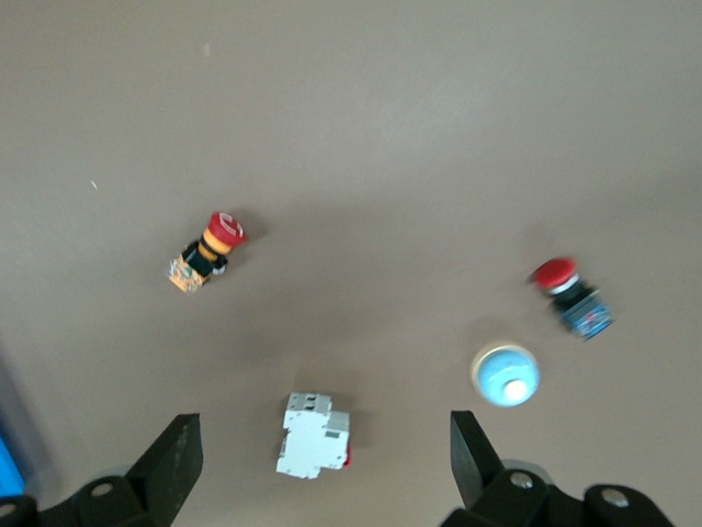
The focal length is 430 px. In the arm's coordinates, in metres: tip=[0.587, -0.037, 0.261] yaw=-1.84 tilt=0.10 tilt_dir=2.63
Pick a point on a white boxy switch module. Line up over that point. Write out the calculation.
White boxy switch module: pixel (314, 435)
Going straight down, the gripper lands at: (346, 269)
Offset right in the image ≈ -0.033 m
Offset up in the image ≈ -0.163 m
Image right, in the arm's axes = (cos(yaw), sin(yaw)) = (cos(-1.84), sin(-1.84)) = (-0.266, -0.964)
Image up, in the arm's axes = (-sin(yaw), cos(yaw)) = (0.964, -0.266)
Move = offset right × image right + offset up × image up = -0.033 × (-0.266, -0.964) + (-0.163) × (0.964, -0.266) = (-0.148, 0.075) m
New position = tip + move = (0.587, -0.037) + (-0.148, 0.075) = (0.439, 0.038) m
Length of the move = √((-0.148)² + 0.075²) = 0.166 m
Lined up to begin with (within 0.02 m)? 0.166 ≥ 0.02, so no
